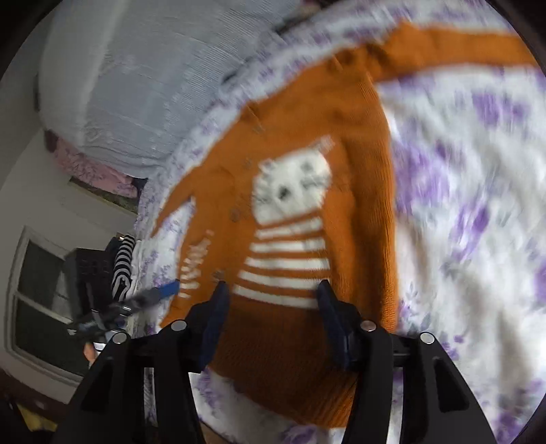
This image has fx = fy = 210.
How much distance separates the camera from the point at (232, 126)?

37.2 cm

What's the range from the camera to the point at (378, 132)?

12.1 cm

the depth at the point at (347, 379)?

8.1 cm

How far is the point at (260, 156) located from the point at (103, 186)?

182.1 cm

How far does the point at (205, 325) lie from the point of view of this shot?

7.7 cm

